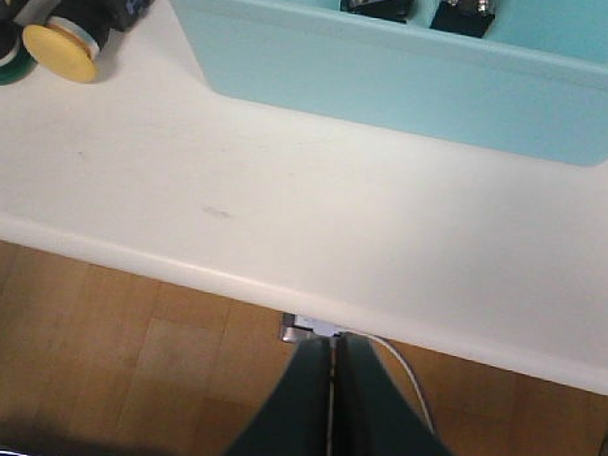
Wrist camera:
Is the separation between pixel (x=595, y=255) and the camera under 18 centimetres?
nope
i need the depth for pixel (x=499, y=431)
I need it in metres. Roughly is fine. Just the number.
0.99
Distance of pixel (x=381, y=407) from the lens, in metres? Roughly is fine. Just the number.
0.09
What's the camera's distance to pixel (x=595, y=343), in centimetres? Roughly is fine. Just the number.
31
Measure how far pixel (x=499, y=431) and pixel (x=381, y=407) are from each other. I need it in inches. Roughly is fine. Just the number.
39
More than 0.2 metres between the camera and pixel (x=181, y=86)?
yep
